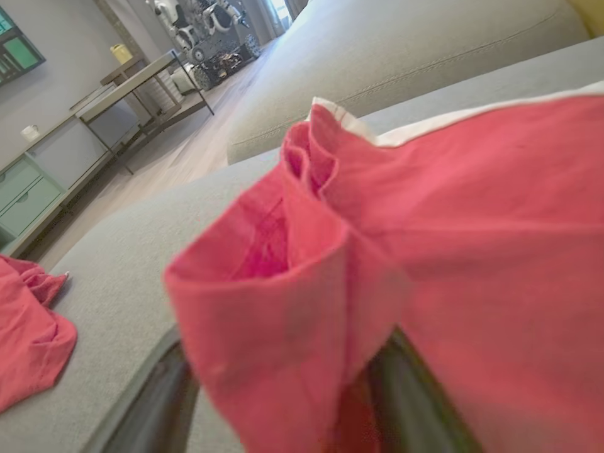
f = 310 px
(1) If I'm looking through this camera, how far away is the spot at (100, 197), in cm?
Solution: It's about 208.2 cm away.
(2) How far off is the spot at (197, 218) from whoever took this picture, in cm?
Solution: That's 30.3 cm.
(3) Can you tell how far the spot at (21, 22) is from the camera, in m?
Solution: It's about 2.240 m away.
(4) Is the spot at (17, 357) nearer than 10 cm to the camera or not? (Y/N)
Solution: N
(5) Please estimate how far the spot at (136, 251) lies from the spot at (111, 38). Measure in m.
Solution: That's roughly 3.647 m.
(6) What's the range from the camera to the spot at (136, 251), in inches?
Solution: The spot at (136, 251) sits about 12.4 in away.
